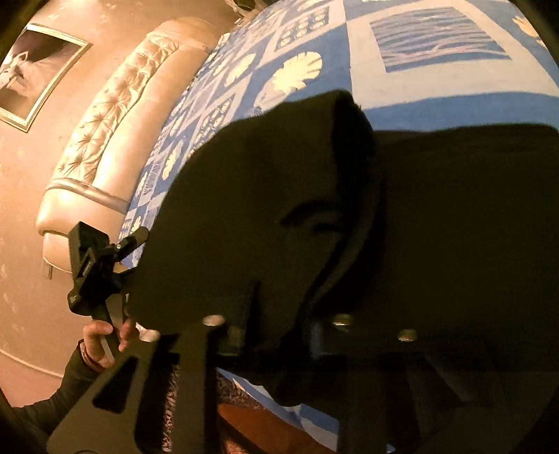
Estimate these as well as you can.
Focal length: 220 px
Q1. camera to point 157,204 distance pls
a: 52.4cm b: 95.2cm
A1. a

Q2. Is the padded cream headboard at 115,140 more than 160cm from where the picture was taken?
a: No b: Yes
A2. a

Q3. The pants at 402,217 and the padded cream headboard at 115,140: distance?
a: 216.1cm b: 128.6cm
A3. b

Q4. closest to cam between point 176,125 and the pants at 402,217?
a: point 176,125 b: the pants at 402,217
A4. b

